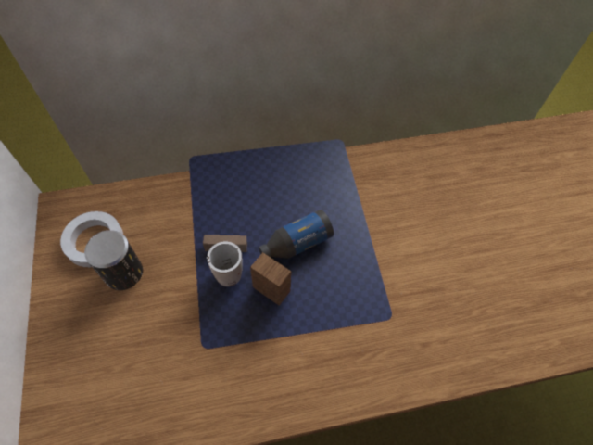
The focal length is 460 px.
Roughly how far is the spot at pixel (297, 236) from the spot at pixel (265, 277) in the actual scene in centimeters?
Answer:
~12.0 cm
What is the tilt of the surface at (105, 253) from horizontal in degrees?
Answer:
~0°
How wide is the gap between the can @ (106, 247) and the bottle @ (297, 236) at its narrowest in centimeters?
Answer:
~22.7 cm
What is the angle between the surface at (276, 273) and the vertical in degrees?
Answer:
~90°
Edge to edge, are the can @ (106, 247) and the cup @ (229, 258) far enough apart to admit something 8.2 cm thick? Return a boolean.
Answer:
true
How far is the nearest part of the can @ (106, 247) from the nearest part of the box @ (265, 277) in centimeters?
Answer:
~21.5 cm
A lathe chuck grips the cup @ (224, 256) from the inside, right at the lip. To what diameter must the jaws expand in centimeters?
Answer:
~5.3 cm
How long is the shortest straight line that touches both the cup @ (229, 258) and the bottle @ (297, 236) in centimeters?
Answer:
~4.2 cm
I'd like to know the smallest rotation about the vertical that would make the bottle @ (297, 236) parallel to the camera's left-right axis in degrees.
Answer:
~29°
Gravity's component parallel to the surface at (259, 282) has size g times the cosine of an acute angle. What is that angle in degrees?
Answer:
~0°
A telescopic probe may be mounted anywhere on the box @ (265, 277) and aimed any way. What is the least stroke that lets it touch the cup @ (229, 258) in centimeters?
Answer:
~2.3 cm
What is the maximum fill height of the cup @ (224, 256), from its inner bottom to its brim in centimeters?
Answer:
~7.5 cm
